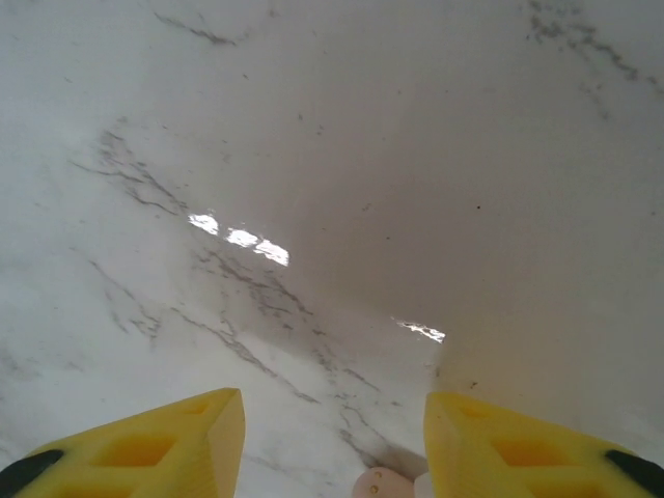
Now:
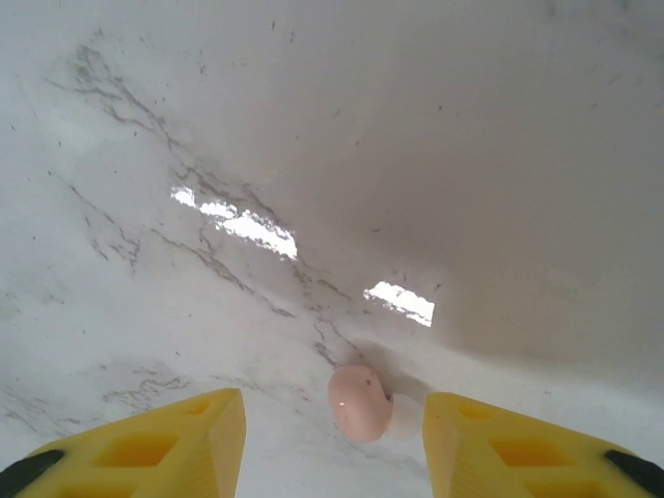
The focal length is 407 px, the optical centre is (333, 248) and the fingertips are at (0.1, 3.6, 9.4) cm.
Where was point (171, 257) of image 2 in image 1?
[192, 336]
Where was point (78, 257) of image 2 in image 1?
[98, 329]
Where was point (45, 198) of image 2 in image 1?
[67, 272]
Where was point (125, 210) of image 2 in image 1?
[146, 288]
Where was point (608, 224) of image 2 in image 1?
out of view
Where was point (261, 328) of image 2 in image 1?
[284, 411]
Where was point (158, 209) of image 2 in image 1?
[179, 289]
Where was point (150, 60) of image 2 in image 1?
[173, 148]
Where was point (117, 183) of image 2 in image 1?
[139, 262]
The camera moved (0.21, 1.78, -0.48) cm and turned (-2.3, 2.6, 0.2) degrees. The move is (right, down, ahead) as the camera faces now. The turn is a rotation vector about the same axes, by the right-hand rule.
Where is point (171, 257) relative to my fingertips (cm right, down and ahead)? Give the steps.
Match in image 1: (192, 336)
Lens distortion: small
With the camera's turn undone = (192, 336) rotated by (2.3, -2.6, -0.2) degrees = (172, 321)
Parallax in y = 321 - 257 = 64 px
Pixels from centre = 321 - 248 = 73 px
Depth = (focal length * move down - pixels from centre * move ahead) / parallax = (407 * 1.78 - 73 * (-0.48)) / 64 = (724.46 - (-35.04)) / 64 = 759.5 / 64 = 11.9 cm
Right of the camera = (x - centre x) * depth / focal length = (171 - 333) * 11.9 / 407 = -4.7 cm
Down from the camera = (y - centre y) * depth / focal length = (257 - 248) * 11.9 / 407 = 0.3 cm
From the fingertips = (right, down, depth) - fingertips = (-4.7, 0.3, 11.9) - (0.1, 3.6, 9.4) = (-4.8, -3.3, 2.5) cm
Between the fingers? no
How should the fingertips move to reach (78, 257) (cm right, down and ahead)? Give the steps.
Match in image 1: (98, 329)
Lens distortion: small
With the camera's turn undone = (98, 329) rotated by (2.3, -2.6, -0.2) degrees = (75, 315)
Parallax in y = 315 - 257 = 58 px
Pixels from centre = 315 - 248 = 67 px
Depth = (focal length * move down - pixels from centre * move ahead) / parallax = (407 * 1.78 - 67 * (-0.48)) / 58 = (724.46 - (-32.16)) / 58 = 756.62 / 58 = 13.0 cm
Right of the camera: about -8.3 cm
Down from the camera: about 0.3 cm
From the fingertips = (right, down, depth) - fingertips = (-8.3, 0.3, 13.0) - (0.1, 3.6, 9.4) = (-8.4, -3.3, 3.6) cm
Between the fingers? no
